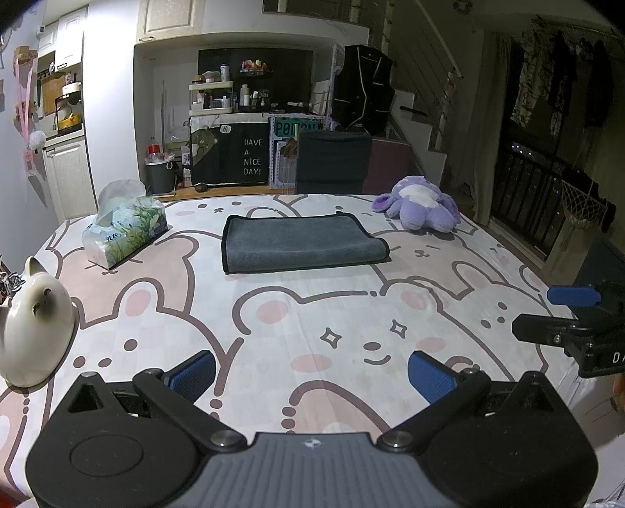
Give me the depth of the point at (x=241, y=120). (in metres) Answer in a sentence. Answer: It's 1.8 m away.
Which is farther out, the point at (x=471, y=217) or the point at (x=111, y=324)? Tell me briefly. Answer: The point at (x=471, y=217).
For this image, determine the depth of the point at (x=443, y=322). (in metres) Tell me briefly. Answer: Approximately 0.4 m.
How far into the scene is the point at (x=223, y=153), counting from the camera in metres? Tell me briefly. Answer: Close to 2.0 m.
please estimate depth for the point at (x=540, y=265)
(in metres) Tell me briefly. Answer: Roughly 2.1 m.
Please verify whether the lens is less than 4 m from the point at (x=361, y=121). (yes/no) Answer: yes
